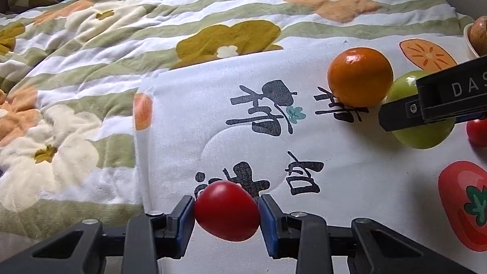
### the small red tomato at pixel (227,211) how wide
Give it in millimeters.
33 mm.

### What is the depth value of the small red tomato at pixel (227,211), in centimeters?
13.6 cm.

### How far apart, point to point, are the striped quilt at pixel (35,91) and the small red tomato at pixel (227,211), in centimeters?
76.8 cm.

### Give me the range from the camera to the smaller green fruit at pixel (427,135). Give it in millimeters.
163 mm.

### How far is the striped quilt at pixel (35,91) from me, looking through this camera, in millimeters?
677 mm.

